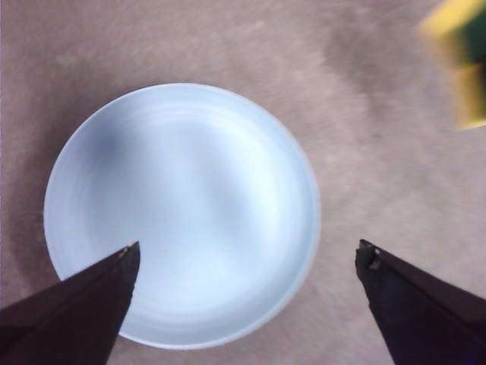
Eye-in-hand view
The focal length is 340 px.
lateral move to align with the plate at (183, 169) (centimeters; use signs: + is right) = -5.4
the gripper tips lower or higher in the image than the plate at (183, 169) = lower
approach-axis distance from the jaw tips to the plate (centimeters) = 15.8
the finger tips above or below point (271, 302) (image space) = above
